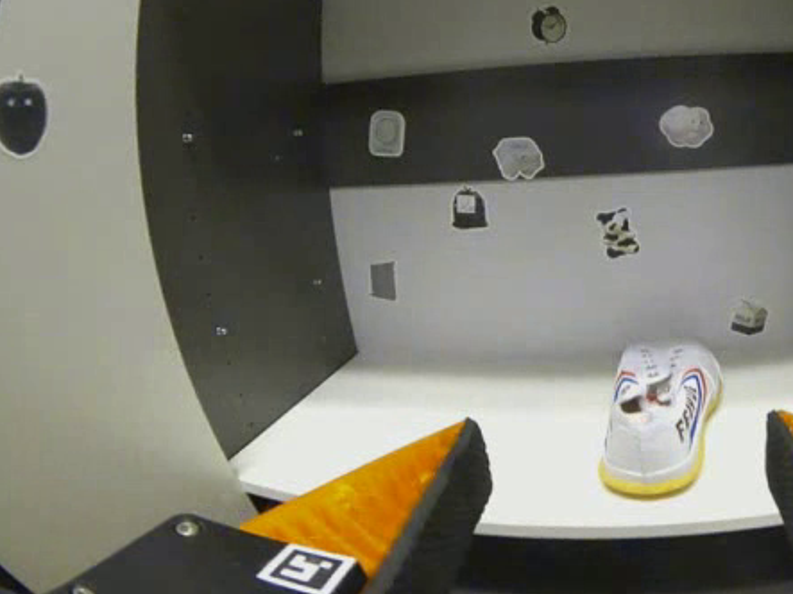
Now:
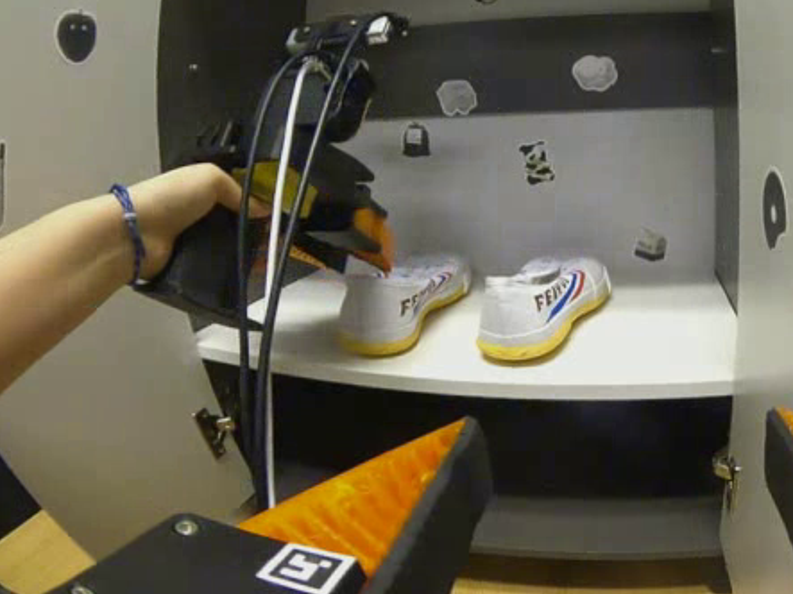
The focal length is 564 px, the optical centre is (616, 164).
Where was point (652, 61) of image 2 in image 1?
[754, 111]
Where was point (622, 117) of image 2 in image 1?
[718, 176]
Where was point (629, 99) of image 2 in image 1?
[726, 156]
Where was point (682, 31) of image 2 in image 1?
[789, 75]
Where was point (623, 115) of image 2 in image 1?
[720, 174]
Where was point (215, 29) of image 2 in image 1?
[211, 83]
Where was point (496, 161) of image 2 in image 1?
[568, 232]
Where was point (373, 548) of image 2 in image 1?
on the gripper
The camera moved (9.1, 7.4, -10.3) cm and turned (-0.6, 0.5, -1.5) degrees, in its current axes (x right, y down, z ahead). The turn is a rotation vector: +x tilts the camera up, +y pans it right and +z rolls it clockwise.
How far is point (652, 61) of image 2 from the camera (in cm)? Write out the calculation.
Match in image 1: (754, 111)
Lens distortion: too large to triangulate
Depth by eye ≈ 65.6 cm
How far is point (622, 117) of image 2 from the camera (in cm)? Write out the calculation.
Match in image 1: (718, 176)
Lens distortion: small
Corrected for the turn = (718, 176) rotated by (0.6, -0.5, 1.5) degrees = (713, 173)
Disparity in x = 713 - 622 = 91 px
Pixels from centre = 713 - 616 = 97 px
Depth = (focal length * move right - pixels from centre * move ahead) / disparity = (564 * 9.1 - 97 * (-10.3)) / 91 = (5132.4 - (-999.1)) / 91 = 6131.5 / 91 = 67.4 cm
